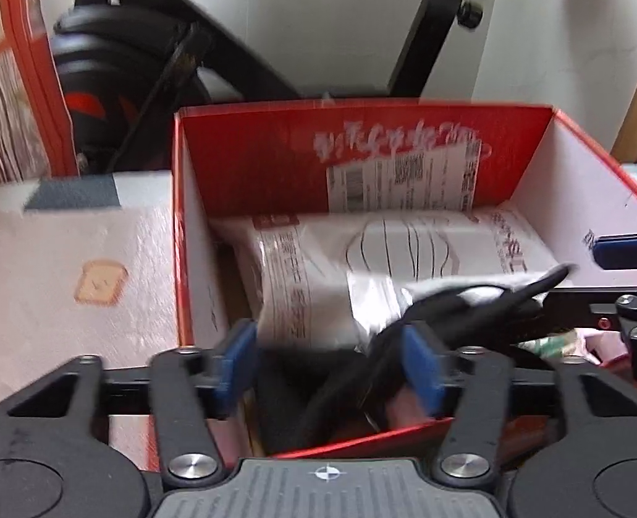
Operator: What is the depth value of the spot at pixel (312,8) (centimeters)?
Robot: Approximately 91.2 cm
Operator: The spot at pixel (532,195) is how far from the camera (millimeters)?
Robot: Approximately 366 mm
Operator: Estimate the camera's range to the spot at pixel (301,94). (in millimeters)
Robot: Approximately 780 mm
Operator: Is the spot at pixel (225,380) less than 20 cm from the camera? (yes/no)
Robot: Yes
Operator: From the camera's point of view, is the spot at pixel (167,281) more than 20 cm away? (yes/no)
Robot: Yes
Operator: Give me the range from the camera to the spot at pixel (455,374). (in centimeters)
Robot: Approximately 9.3 cm
